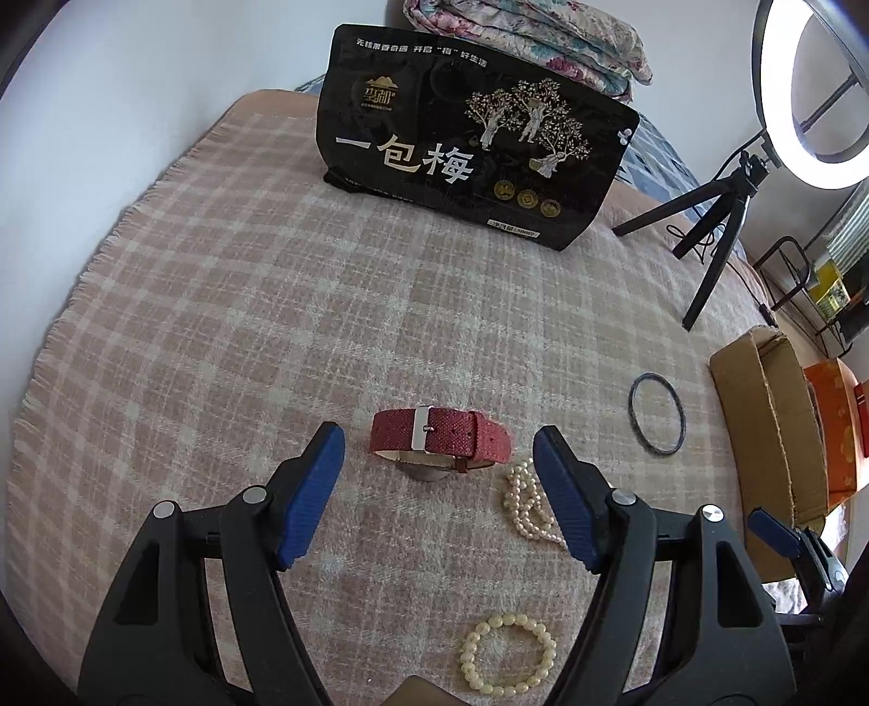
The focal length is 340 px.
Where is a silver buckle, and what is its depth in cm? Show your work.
Pixel: (421, 415)
Edge pixels: (420, 452), (426, 405)
Size in the image = sqrt((426 - 420)**2 + (452 - 405)**2) = 47 px
Physical size ~ 1.9 cm
Depth = focal length * physical size / size in the image = 340 * 1.9 / 47 = 13.7 cm
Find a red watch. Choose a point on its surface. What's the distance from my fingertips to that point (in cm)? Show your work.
Where the fingertips would meet: pixel (434, 429), depth ~ 13.1 cm
Red watch: pixel (441, 437), depth ~ 12.7 cm
Ahead = object depth - fingertip depth = 12.7 - 13.1 = -0.4 cm
Right of the fingertips ~ 0.3 cm
Down from the fingertips ~ 0.2 cm
Total distance = sqrt(ahead**2 + right**2 + down**2) = sqrt((-0.4)**2 + 0.3**2 + 0.2**2) = 0.5 cm
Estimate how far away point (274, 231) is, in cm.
22.4
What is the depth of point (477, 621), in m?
0.132
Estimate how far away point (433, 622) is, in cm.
12.8
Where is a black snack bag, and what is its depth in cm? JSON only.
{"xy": [468, 131], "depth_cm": 21.3}
